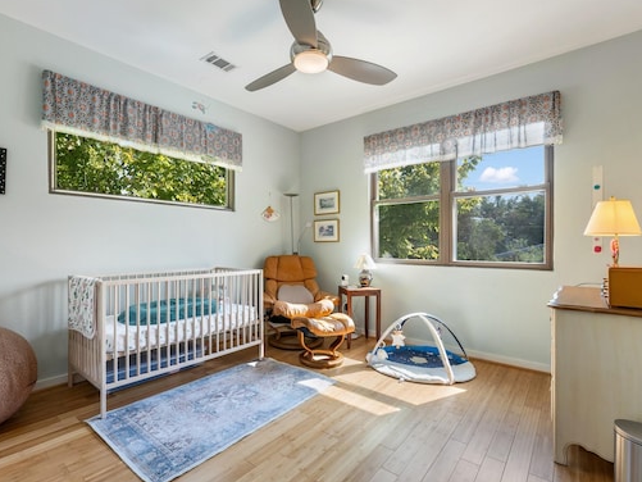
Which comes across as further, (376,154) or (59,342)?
(376,154)

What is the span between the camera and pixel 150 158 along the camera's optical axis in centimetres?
305

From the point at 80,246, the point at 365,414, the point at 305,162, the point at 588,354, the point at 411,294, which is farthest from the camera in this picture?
the point at 305,162

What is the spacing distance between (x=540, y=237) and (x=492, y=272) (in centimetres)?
48

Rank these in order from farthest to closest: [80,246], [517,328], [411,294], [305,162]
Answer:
[305,162] > [411,294] > [517,328] > [80,246]

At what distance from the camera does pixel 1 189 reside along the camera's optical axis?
2.15m

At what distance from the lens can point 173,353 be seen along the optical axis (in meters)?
2.96

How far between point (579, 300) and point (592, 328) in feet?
0.75

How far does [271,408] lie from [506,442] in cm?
140

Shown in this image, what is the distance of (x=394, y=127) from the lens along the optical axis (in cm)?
373

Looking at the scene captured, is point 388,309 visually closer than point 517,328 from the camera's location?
No

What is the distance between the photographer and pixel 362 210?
3965 mm

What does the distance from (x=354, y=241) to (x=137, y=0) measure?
297 cm

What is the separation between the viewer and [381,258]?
3.87 m

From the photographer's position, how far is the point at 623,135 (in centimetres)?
258

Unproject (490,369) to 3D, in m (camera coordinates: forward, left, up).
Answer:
(2.92, -1.47, -1.13)

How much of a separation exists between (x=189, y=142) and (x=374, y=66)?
1.94m

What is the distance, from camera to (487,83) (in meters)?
3.15

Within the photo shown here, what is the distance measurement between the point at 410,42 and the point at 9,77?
297cm

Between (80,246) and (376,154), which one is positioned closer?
(80,246)

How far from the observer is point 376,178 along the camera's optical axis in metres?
3.95

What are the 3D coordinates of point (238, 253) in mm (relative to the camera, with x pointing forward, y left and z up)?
(3815, 984, -147)

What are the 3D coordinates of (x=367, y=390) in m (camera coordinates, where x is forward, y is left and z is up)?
(2.47, -0.34, -1.13)
